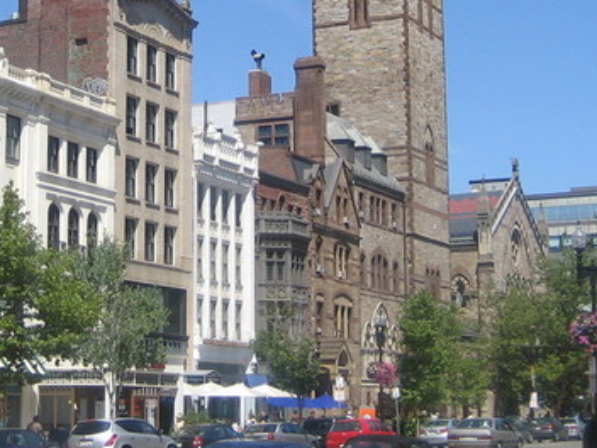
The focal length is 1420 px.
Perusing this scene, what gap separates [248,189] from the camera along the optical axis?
2864 inches

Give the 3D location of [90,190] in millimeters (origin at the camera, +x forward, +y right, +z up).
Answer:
(58529, -8595, 1351)

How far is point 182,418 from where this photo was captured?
61575 mm

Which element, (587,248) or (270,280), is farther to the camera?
(270,280)

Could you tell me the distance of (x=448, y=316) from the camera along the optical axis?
263 feet

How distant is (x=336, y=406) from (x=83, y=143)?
19410 mm

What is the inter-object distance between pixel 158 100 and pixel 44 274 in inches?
805

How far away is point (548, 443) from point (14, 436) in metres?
46.8

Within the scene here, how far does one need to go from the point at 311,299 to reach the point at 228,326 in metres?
8.62

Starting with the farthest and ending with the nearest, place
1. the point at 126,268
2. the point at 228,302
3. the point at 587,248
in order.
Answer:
the point at 228,302 > the point at 126,268 > the point at 587,248

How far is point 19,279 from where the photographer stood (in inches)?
1755

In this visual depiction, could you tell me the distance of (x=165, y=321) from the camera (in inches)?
2159

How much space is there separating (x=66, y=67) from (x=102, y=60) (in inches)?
73.7

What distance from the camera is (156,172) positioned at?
6396cm

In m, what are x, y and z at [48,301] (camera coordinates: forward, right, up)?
(44.70, -7.88, -2.44)

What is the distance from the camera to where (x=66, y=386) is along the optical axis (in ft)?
179

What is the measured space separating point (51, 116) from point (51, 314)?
13485 mm

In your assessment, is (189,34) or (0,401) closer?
(0,401)

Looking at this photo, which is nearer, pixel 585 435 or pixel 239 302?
pixel 585 435

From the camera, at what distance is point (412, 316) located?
77147 millimetres

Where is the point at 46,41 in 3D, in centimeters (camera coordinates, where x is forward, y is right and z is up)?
(6249, -1122, 811)

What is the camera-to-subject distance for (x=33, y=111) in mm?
55023

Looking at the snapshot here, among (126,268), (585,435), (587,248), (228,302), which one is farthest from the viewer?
(228,302)
